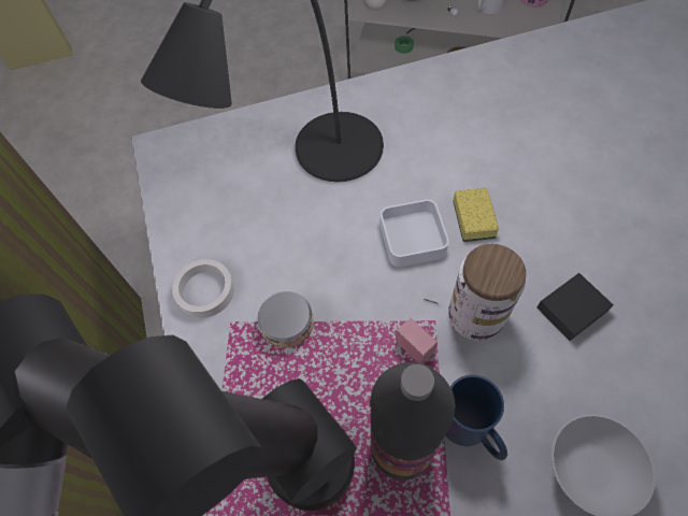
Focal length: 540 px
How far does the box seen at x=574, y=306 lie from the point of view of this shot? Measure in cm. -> Around 83.4 centimeters.
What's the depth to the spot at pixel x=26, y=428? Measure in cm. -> Around 43.9 centimeters.
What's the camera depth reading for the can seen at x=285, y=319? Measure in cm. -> Around 83.5 centimeters.
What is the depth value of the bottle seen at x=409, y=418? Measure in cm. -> Around 52.4 centimeters.
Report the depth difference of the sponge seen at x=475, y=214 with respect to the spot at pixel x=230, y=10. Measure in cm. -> Around -133.8 centimeters.
